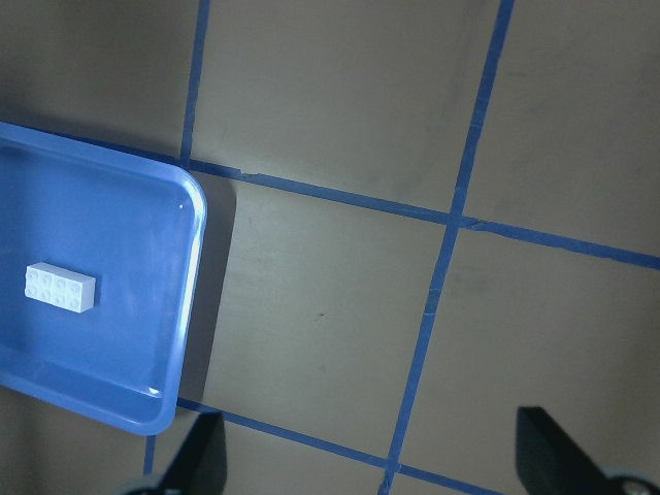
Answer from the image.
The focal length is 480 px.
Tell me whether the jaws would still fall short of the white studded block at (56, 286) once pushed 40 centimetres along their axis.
No

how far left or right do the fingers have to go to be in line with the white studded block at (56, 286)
It comes to 282 millimetres left.

